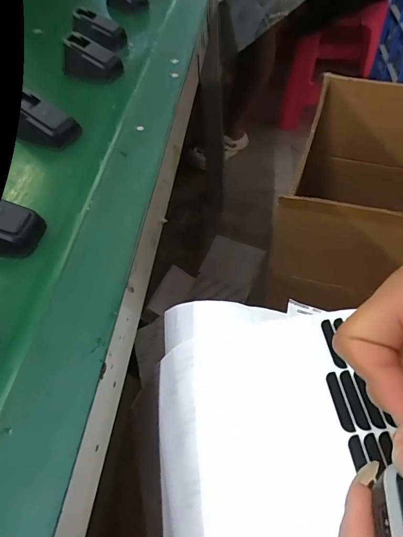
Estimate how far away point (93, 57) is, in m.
0.449
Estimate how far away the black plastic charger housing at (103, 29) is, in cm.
52.4
